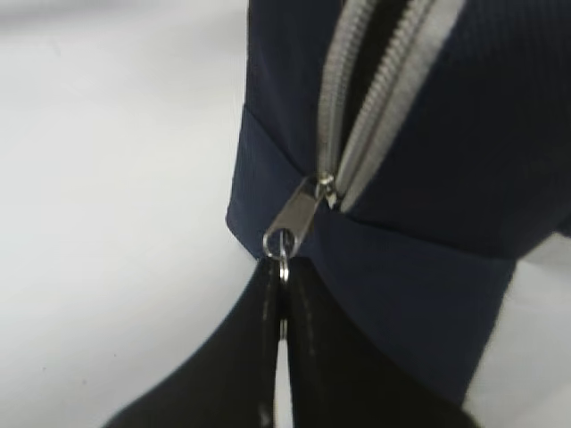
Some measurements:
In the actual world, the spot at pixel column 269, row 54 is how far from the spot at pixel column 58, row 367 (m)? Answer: 0.160 m.
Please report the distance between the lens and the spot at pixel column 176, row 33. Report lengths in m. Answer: 0.385 m.
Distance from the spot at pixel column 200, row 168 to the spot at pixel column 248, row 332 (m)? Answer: 0.201 m.
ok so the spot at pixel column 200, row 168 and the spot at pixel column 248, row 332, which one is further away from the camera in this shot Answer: The spot at pixel column 200, row 168.
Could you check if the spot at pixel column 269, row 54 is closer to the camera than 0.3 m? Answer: Yes.
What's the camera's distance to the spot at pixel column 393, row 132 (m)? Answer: 0.095 m.
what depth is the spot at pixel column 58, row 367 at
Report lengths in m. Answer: 0.187 m.
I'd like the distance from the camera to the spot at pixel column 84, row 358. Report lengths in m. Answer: 0.190 m.
